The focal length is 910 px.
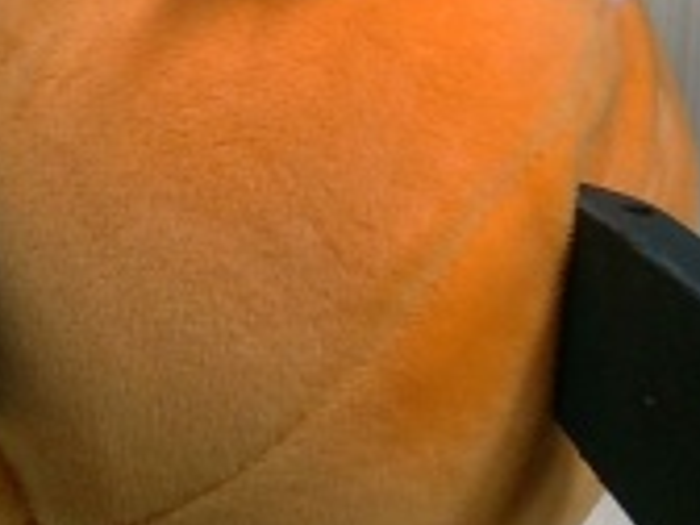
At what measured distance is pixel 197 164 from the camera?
0.076 meters

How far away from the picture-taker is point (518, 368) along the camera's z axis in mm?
90

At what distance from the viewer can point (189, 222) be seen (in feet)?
0.250

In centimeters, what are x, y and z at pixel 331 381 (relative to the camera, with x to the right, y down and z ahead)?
(-0.2, 1.0, 7.9)

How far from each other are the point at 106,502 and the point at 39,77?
39 mm

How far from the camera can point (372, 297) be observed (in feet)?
0.256

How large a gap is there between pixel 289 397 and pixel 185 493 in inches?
0.50

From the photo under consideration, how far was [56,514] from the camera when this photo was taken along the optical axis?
0.083 metres

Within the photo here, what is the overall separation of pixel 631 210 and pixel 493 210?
0.68 inches

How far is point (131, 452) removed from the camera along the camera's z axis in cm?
7.9

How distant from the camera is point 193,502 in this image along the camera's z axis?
80mm

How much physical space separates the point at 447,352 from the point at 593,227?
0.063 feet

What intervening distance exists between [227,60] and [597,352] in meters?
0.043

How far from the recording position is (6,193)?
78 mm

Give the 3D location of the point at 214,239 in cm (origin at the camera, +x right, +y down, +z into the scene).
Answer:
(-1.2, -0.2, 7.6)

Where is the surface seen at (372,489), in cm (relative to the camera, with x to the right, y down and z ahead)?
(0.2, 2.0, 8.3)

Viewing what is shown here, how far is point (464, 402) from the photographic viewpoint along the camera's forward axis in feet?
0.282
